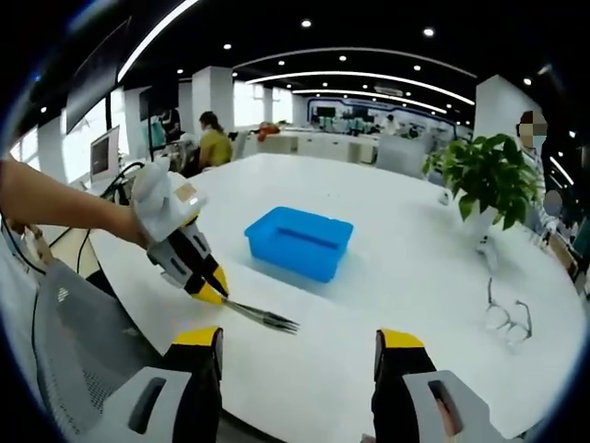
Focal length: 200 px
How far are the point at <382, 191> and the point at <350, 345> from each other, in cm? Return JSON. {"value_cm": 60.9}
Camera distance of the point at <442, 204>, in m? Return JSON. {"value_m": 0.631}
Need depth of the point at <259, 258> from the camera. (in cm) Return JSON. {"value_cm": 35.3}
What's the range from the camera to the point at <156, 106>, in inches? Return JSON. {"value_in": 45.4}
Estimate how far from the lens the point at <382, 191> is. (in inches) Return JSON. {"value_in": 26.7}
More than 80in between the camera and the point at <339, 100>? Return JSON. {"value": true}
